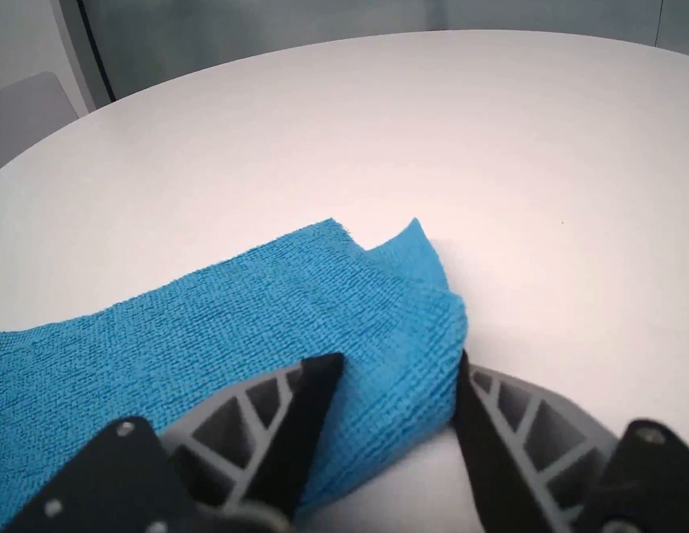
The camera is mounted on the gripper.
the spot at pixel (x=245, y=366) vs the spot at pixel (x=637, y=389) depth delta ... 34 mm
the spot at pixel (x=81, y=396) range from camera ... 137 mm
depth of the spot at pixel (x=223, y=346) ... 147 mm
